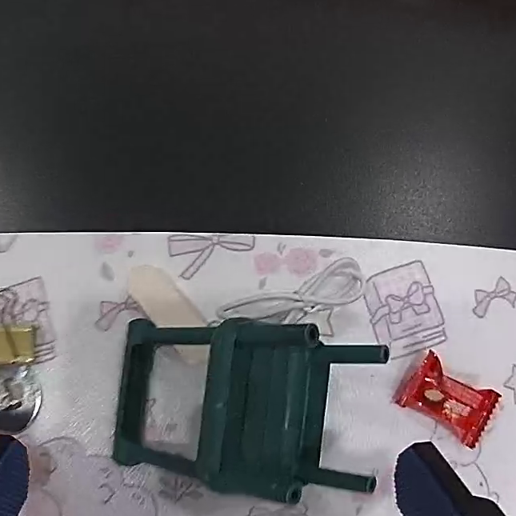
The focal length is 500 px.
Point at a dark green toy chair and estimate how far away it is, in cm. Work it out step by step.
Position in the image: (248, 410)
Edge pixels: (240, 494), (258, 321)
Span in pixels = sqrt((258 - 240)^2 + (494 - 321)^2) = 174 px
Real span ≈ 6.5 cm
Distance = focal length * real span / span in pixels = 500 * 6.5 / 174 = 18.7 cm
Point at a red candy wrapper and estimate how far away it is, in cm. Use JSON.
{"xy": [448, 398], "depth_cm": 20.2}
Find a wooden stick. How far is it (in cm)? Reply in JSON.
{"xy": [164, 298], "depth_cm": 23.0}
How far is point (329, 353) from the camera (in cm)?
20.5
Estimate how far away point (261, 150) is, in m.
0.242
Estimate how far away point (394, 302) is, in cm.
22.4
